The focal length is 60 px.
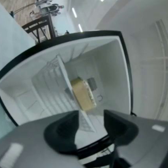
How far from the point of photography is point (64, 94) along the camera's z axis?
34.3 cm

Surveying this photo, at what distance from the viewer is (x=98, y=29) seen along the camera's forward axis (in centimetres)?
124.3

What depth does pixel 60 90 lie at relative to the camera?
0.33 metres

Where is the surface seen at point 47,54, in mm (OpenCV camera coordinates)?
(-88, -68, 125)

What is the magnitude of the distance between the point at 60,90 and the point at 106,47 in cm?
31.7

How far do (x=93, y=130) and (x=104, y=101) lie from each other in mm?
223

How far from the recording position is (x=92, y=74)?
35.3 cm

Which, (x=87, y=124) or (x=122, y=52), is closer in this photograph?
(x=122, y=52)

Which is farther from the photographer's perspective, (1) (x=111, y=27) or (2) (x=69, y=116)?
(1) (x=111, y=27)

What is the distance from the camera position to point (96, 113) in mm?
357

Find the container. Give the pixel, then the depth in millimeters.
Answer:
[82, 94], 177 millimeters

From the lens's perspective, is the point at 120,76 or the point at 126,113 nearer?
the point at 120,76

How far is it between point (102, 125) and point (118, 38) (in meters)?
0.38

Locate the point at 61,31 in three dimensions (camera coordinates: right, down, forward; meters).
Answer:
(-0.940, -2.056, 1.819)

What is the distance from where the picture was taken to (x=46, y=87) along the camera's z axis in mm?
309

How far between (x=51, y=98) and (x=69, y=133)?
304 mm

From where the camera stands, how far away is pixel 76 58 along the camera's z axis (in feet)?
0.93

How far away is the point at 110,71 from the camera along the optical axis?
245mm
